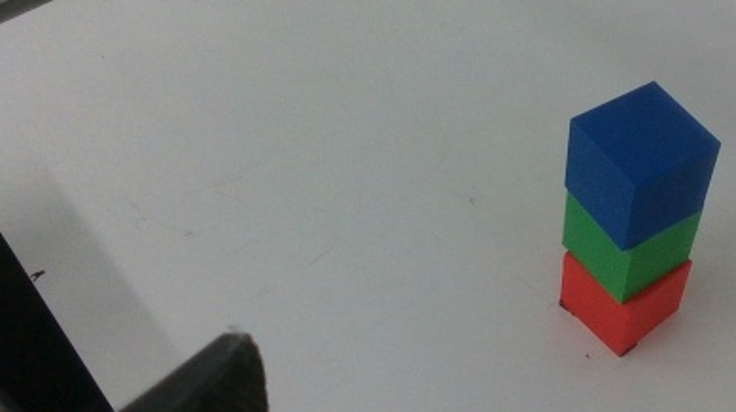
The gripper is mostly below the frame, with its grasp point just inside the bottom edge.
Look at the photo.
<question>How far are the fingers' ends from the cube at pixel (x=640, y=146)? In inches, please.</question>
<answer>10.8 in</answer>
